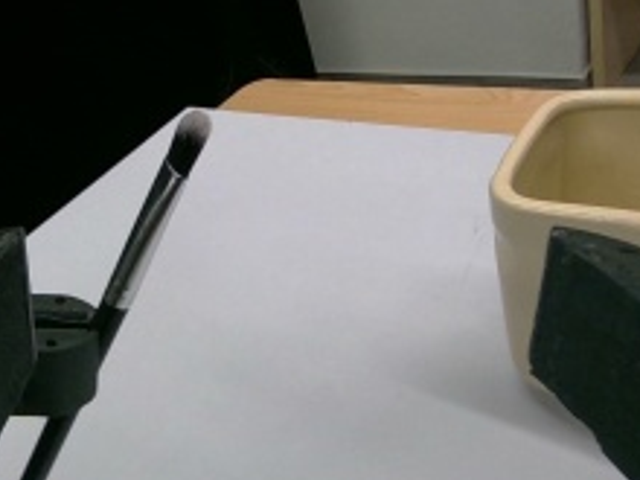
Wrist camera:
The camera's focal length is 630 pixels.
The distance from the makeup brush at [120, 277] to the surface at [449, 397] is 7.6 in.
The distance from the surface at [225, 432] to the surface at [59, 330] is 6.9 in.
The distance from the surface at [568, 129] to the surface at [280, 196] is 9.2 in.
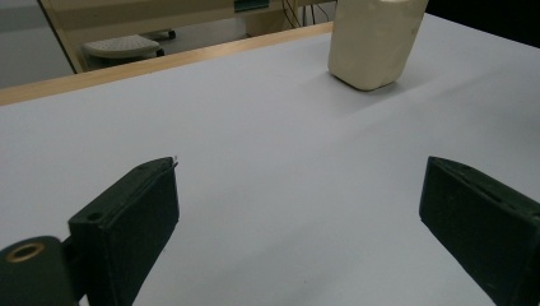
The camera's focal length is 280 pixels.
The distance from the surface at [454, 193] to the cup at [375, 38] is 10.5 in.
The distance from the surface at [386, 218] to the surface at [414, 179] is 2.2 in.
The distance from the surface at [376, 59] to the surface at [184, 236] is 10.9 in.
